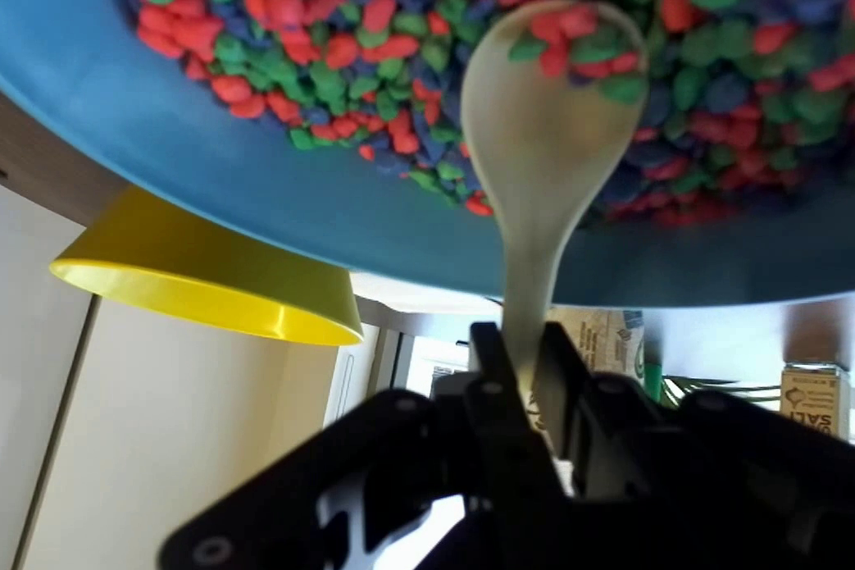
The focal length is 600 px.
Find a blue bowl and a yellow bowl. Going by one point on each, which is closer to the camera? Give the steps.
Blue bowl: at (57, 50), depth ≈ 11.2 cm
Yellow bowl: at (156, 259), depth ≈ 27.4 cm
Depths: 11.2 < 27.4
Closer: blue bowl
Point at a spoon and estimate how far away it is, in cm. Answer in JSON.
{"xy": [549, 132], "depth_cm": 13.8}
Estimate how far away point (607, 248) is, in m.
0.174
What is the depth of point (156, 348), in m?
1.771
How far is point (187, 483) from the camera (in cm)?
176.7
